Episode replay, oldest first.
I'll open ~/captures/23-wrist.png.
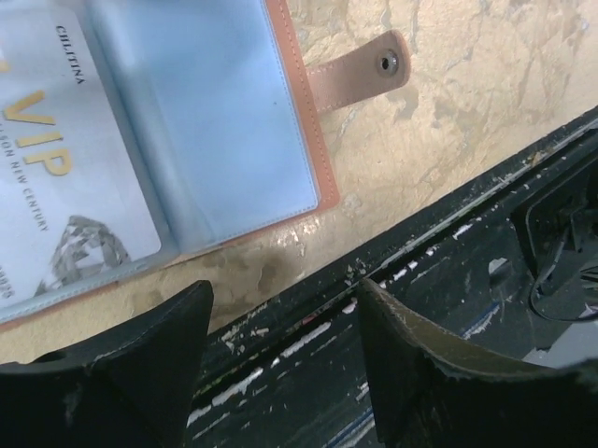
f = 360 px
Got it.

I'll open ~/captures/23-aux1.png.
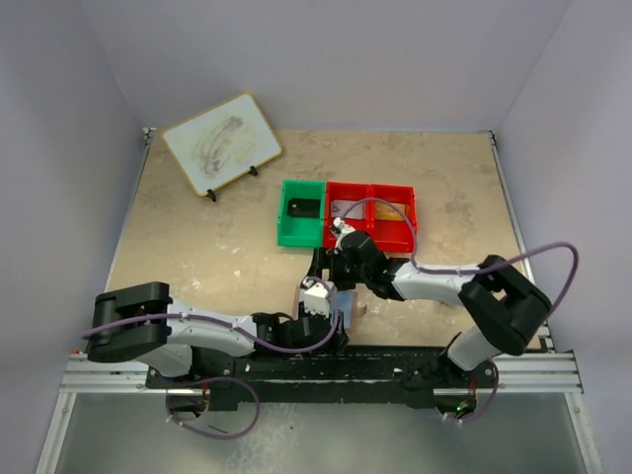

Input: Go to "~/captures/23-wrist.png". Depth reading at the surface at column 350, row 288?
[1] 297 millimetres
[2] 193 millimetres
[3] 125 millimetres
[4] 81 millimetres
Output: 2
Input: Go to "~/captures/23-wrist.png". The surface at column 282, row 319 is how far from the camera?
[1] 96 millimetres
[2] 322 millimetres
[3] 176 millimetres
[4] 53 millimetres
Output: 3
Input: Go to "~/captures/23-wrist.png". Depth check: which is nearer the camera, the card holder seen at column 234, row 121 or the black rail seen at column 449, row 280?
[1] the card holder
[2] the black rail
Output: 1
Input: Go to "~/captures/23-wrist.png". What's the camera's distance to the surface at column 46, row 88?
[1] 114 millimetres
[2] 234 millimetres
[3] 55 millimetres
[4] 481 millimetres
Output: 1
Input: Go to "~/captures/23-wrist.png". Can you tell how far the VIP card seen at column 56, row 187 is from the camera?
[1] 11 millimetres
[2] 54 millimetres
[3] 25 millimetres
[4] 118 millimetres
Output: 4
